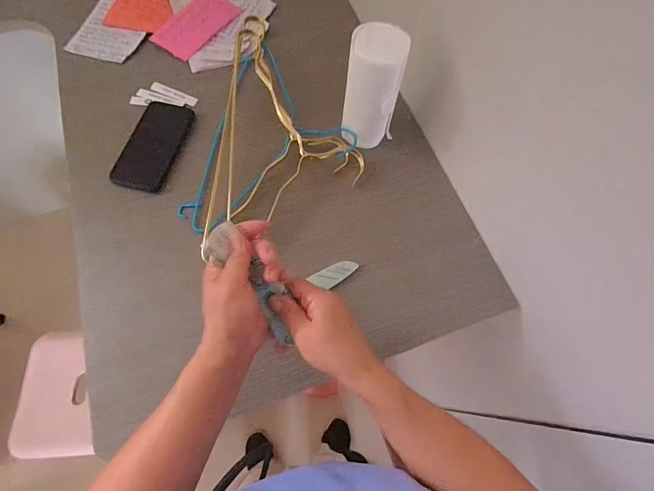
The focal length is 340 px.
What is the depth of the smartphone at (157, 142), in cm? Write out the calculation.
Edge pixels: (174, 104), (132, 189)
True size across the view ≈ 14.9 cm
Size in pixels = √((174 - 132)² + (189 - 104)²) = 95 px
Distance from the camera = focal length × true size / size in pixels = 340 × 14.9 / 95 = 53.3 cm
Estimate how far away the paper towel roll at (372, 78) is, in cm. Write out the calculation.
Edge pixels: (384, 23), (363, 149)
True size across the view ≈ 17.9 cm
Size in pixels = √((384 - 363)² + (149 - 23)²) = 128 px
Distance from the camera = focal length × true size / size in pixels = 340 × 17.9 / 128 = 47.5 cm
